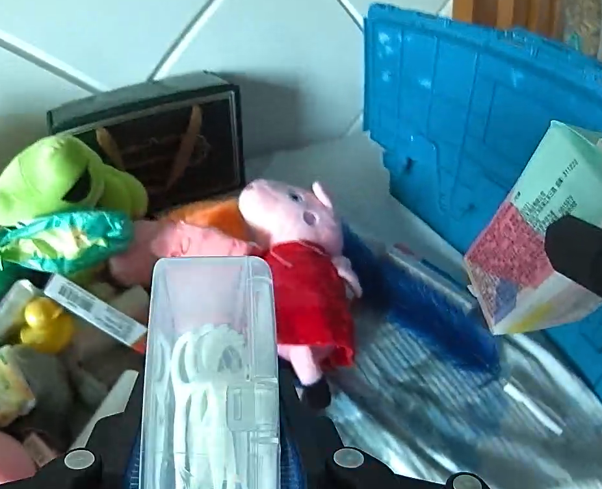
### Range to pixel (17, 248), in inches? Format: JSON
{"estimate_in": 13}

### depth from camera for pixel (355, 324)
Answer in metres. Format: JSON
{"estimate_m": 0.44}

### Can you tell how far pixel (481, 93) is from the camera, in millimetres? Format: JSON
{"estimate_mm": 380}

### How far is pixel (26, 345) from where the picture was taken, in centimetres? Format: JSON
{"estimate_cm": 29}

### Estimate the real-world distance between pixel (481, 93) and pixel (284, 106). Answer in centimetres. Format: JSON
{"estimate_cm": 46}

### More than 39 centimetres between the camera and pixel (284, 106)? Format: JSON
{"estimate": true}

